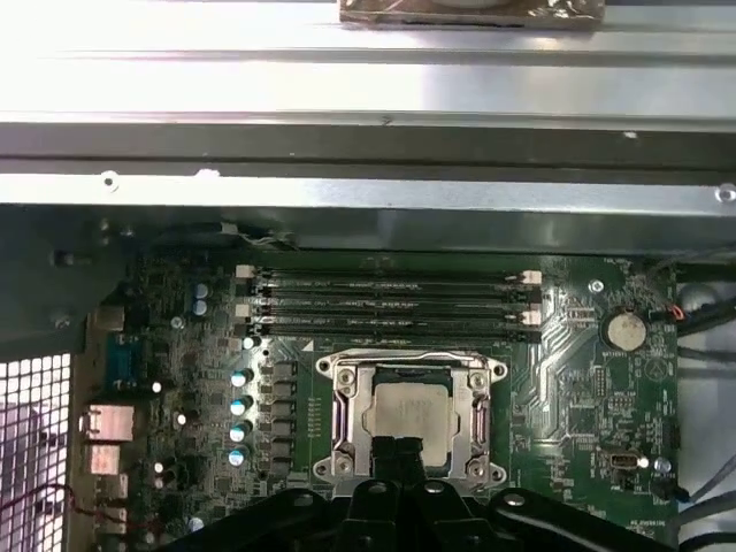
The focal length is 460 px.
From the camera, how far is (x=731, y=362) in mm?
257

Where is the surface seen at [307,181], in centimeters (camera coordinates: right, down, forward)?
(-1.3, -2.2, 10.2)

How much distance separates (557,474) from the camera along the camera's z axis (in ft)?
0.793

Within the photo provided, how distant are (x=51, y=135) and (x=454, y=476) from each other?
0.223 metres

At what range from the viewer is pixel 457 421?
238mm

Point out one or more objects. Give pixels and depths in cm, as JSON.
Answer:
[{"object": "green board", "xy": [575, 390], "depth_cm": 24.4}, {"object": "round coin battery", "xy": [625, 331], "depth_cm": 23.9}, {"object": "socket", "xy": [386, 377], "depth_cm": 24.2}]

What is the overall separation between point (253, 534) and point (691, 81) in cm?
33.4

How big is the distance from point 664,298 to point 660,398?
54 millimetres

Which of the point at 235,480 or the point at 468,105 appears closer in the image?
the point at 235,480

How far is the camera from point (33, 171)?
0.104m

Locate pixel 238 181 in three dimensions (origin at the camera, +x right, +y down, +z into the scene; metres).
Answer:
(-0.028, -0.022, 0.102)

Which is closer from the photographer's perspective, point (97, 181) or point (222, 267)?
point (97, 181)

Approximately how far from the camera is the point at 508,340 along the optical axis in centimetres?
24.3

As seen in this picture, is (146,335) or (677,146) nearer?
(677,146)

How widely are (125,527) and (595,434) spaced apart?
0.250m

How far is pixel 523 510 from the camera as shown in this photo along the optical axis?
103 millimetres

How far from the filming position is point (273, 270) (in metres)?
0.248

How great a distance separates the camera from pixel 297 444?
0.246 meters
